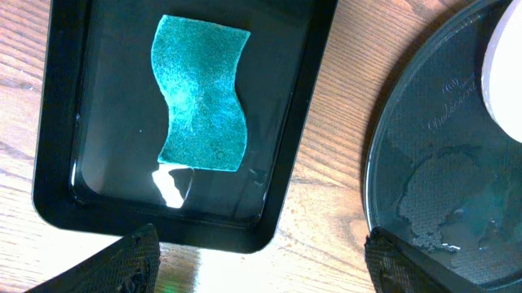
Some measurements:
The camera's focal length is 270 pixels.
**Question:** Horizontal direction for moving the green sponge to the rectangular black tray @ 103,118? (left/right)
(A) right
(B) left
**Answer:** B

**Question:** From what you can see on screen, is the rectangular black tray @ 103,118 up or down from the green sponge?
(A) up
(B) down
**Answer:** B

